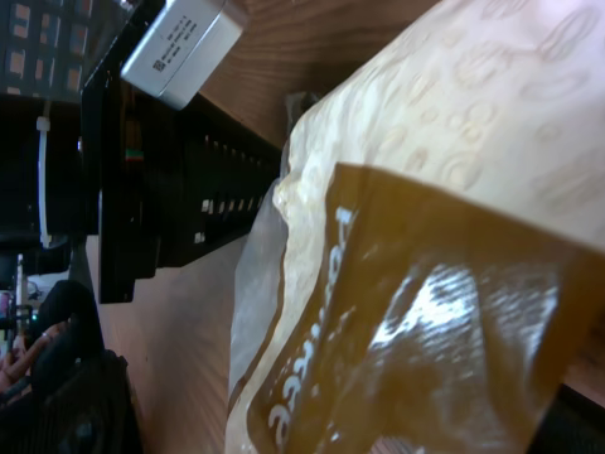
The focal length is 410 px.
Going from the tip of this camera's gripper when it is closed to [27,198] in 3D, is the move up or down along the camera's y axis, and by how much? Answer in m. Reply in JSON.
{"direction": "up", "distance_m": 0.045}

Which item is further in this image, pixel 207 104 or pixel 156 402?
pixel 156 402

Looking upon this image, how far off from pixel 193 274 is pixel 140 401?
18.7 cm

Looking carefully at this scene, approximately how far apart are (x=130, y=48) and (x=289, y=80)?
0.15 m

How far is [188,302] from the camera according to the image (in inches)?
14.35

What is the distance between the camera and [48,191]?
15.3 centimetres

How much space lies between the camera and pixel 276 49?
0.926ft

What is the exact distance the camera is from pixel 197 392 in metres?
0.33

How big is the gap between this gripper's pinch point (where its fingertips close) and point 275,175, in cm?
13.1

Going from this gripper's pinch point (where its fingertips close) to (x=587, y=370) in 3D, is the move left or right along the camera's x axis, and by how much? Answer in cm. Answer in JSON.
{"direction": "right", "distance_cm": 8.0}

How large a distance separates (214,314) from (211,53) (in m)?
0.23

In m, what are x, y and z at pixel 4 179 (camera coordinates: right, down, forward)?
(-0.105, -0.017, 0.148)

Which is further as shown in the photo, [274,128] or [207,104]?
[274,128]

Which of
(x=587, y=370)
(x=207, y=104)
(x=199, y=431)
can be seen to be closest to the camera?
(x=587, y=370)

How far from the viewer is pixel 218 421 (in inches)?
11.75

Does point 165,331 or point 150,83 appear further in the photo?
point 165,331

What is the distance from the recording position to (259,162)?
0.20 meters

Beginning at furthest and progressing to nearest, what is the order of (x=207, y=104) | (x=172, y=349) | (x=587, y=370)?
(x=172, y=349) > (x=207, y=104) > (x=587, y=370)

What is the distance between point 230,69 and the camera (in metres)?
0.34

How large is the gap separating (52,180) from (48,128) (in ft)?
0.06

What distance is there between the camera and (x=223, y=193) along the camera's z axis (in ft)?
0.62

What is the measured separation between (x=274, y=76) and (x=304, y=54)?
3.4cm

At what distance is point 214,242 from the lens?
0.662 feet

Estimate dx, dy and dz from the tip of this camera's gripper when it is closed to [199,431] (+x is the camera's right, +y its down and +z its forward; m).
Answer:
(-0.083, 0.126, 0.227)

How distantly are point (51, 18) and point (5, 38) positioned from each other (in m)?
0.04

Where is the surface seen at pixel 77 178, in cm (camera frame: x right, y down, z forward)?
(-8.4, -1.8, 15.5)

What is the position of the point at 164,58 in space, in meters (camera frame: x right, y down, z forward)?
(-0.044, -0.053, 0.131)
